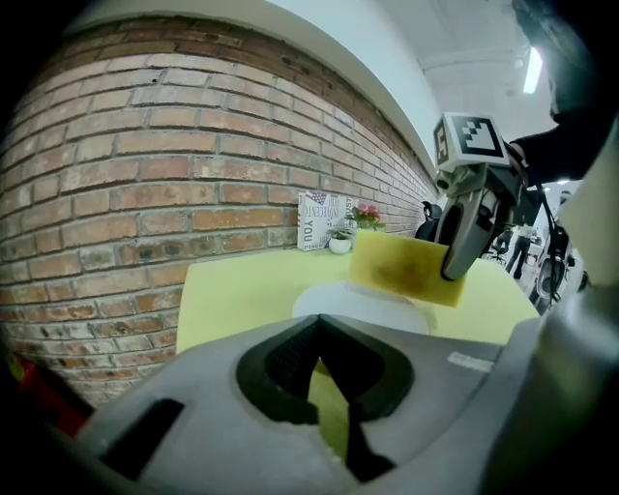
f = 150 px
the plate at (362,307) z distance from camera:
17.6 cm
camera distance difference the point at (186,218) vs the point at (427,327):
12.9 cm
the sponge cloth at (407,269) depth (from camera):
15.4 cm
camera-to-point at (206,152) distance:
24.8 cm
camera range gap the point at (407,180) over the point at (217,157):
70.3 cm
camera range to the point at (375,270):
17.2 cm
